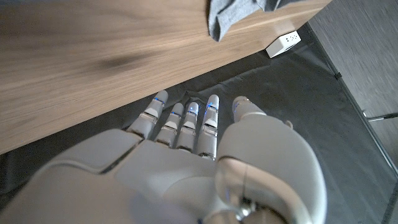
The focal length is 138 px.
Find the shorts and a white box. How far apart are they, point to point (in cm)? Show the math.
Shorts: pixel (239, 12), depth ≈ 22.6 cm
White box: pixel (284, 42), depth ≈ 53.9 cm
Difference in the image plane ≈ 29.3 cm
Depth difference = 53.9 - 22.6 = 31.3 cm
Total distance = √(difference in the image plane² + depth difference²) = √(29.3² + 31.3²) = 42.9 cm
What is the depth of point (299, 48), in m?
0.670
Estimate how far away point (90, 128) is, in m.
0.303
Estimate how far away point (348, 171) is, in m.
0.555
